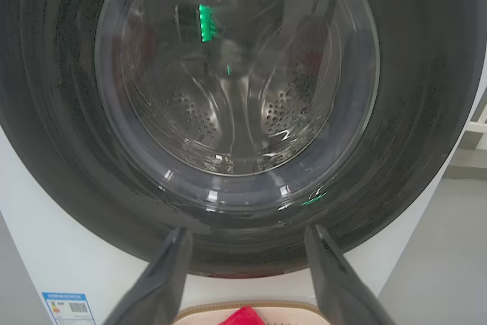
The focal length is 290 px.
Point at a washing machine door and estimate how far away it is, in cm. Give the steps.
Position in the image: (412, 108)
Opposite edges: (2, 127), (463, 127)
Span in pixels = 463 - 2 = 461 px
Actual span ~ 47.3 cm
Distance from the camera = focal length * actual span / span in pixels = 290 * 47.3 / 461 = 29.8 cm
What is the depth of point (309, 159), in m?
0.388
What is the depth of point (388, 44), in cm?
28.0
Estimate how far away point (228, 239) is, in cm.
39.1
